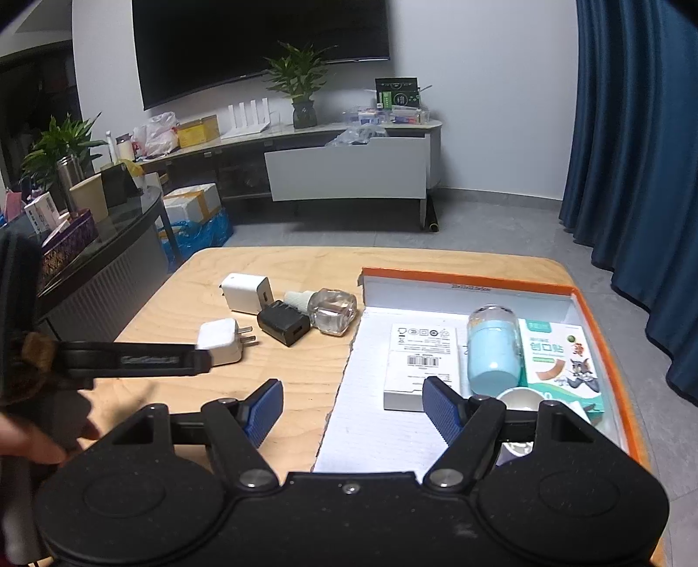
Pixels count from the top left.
What would you say the width of the black adapter is? Give it in millimeters. A rough figure will do.

50

What's the distance to the light blue bottle from the camera position? Give it in millimeters. A rough figure will do.

242

Can you tell me whether the white barcode carton at (422, 351) or the black adapter is closer to the camera?

white barcode carton

